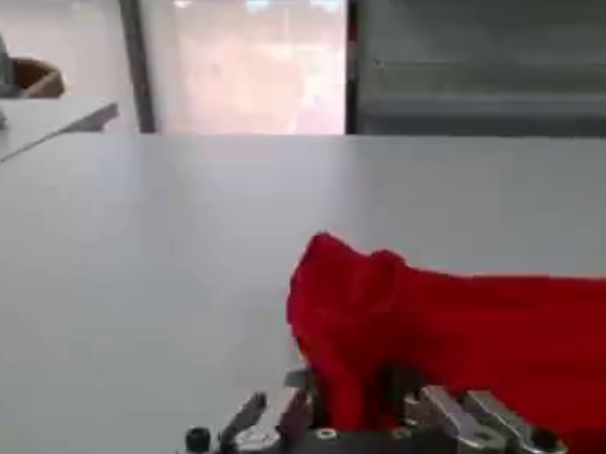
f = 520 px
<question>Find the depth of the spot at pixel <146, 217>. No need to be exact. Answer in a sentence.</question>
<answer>The z-distance from the camera to the spot at pixel <146, 217> is 40 centimetres.</answer>
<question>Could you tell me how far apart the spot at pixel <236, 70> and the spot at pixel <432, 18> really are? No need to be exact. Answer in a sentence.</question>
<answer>Measured in 3D, the distance from the spot at pixel <236, 70> to the spot at pixel <432, 18> is 64 centimetres.</answer>
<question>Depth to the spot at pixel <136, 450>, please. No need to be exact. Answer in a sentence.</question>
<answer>The spot at pixel <136, 450> has a depth from the camera of 20 centimetres.</answer>
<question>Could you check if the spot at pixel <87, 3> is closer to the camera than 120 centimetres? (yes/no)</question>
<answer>No.</answer>
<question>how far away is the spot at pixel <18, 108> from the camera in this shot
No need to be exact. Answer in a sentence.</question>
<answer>The spot at pixel <18, 108> has a depth from the camera of 79 centimetres.</answer>
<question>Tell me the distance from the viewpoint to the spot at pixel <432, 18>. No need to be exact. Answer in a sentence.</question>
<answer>The spot at pixel <432, 18> has a depth from the camera of 138 centimetres.</answer>
